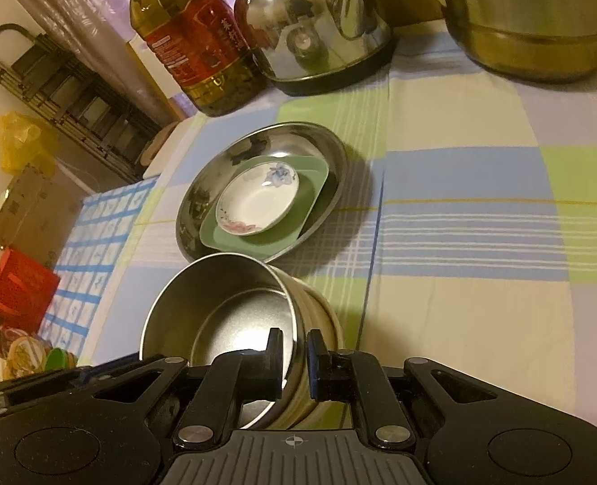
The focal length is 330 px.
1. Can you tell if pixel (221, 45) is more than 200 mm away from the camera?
Yes
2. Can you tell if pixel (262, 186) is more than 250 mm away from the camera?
Yes
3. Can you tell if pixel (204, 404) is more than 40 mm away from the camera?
Yes
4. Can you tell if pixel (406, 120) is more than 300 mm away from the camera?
Yes
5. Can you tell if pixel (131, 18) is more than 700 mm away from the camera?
No
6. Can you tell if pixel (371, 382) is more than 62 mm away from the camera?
Yes
